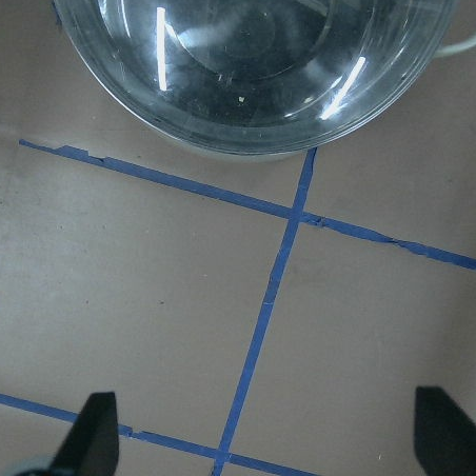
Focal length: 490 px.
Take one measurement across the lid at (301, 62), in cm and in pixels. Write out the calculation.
Actual size ~ 19.6 cm
Edge pixels: (86, 62), (427, 62)
Apparent size = 427 - 86 = 341 px
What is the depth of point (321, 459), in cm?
45.8
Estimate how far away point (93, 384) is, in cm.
44.7
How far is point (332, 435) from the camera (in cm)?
45.5
